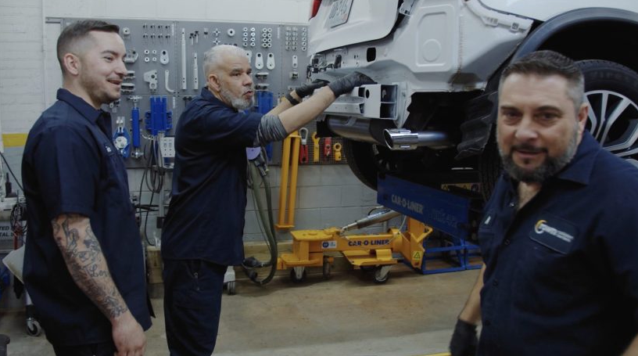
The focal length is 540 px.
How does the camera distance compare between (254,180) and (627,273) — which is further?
(254,180)

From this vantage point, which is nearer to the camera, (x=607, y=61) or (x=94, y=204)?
(x=94, y=204)

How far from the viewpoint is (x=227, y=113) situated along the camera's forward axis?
7.81 feet

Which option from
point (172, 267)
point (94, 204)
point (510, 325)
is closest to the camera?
point (510, 325)

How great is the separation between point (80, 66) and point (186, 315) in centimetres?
119

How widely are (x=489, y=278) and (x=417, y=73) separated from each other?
0.96 metres

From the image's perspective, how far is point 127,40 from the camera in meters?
4.97

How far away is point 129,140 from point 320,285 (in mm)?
2285

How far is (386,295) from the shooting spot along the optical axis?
4.99 m

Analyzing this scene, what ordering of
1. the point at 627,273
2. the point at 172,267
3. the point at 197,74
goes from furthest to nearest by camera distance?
1. the point at 197,74
2. the point at 172,267
3. the point at 627,273

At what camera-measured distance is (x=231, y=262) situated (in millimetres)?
2447

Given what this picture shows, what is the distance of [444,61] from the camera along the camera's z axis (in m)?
2.03

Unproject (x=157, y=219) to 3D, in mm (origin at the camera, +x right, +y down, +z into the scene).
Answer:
(-1558, 399, 5160)

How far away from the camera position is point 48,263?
5.37 feet

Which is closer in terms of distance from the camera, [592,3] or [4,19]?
[592,3]

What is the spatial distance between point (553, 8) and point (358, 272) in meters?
3.92

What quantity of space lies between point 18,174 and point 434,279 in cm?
415

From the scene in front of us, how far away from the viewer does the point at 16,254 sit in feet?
8.49

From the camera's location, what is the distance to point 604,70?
6.47 feet

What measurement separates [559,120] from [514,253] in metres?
0.33

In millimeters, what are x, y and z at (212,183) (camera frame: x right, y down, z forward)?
(-490, 25, 2454)

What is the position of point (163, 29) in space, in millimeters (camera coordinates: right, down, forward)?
(-1468, -1405, 5025)

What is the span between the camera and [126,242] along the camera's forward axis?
5.74ft
